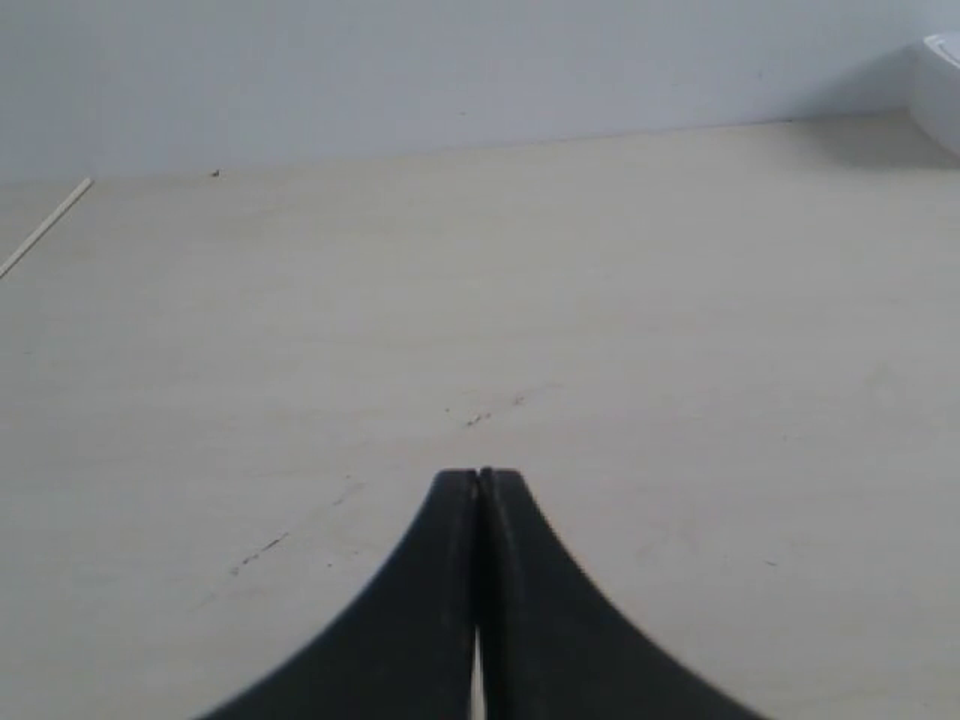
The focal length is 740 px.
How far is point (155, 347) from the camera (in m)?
0.467
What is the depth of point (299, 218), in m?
0.596
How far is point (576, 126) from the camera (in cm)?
66.4
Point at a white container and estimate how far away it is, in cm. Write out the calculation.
Position in the image: (947, 89)
Edge pixels: (934, 35), (934, 140)
Size in pixels = 140 - 35 = 105 px
Actual size ≈ 8.5 cm
Depth = focal length · actual size / size in pixels = 740 · 8.5 / 105 = 59.9 cm
